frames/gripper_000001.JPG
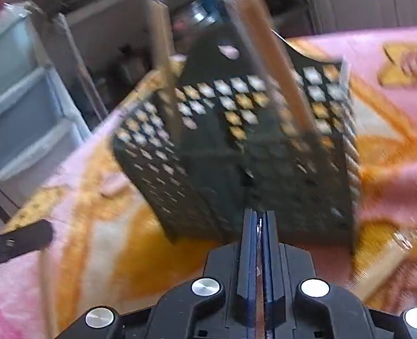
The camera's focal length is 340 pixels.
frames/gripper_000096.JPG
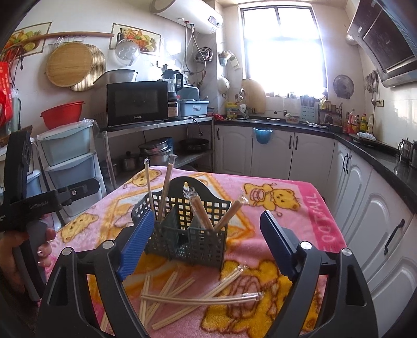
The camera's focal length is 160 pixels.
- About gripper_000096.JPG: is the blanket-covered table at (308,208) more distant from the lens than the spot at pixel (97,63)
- No
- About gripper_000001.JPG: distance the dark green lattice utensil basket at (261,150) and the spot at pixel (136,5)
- 51.2 inches
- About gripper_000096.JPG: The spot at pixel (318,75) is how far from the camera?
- 54.2 inches
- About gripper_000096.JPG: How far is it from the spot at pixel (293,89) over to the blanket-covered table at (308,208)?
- 72.6 inches
